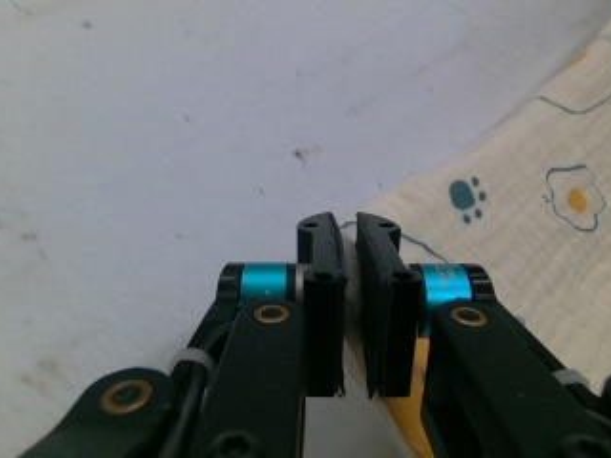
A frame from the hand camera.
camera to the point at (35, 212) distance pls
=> Roughly 0.165 metres
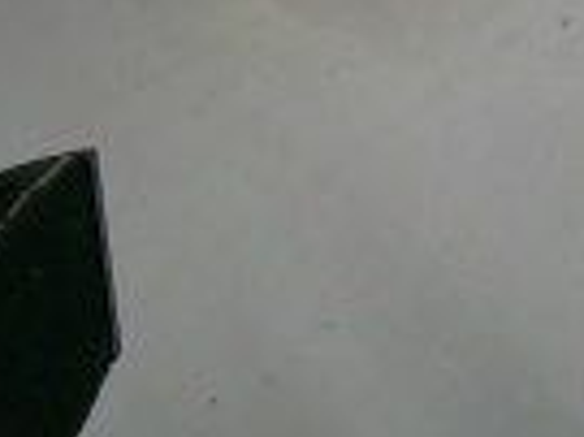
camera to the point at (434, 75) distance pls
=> Roughly 0.194 metres
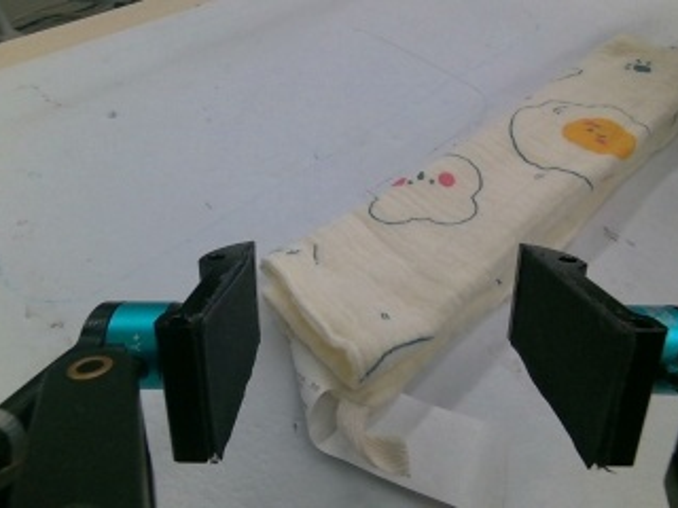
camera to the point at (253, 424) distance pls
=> Roughly 0.164 metres
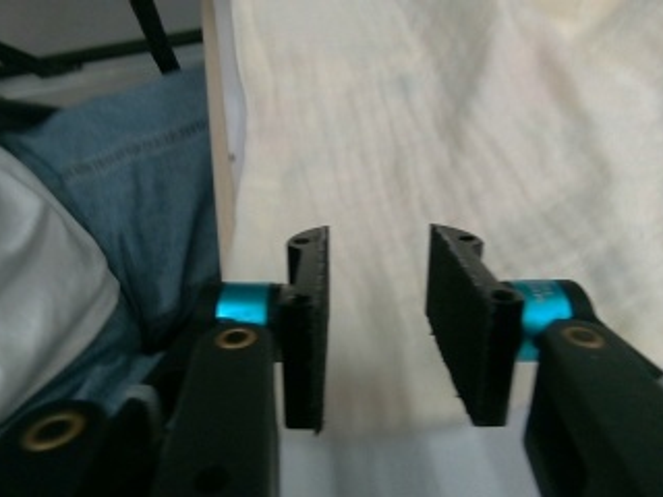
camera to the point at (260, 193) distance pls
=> Roughly 0.177 metres
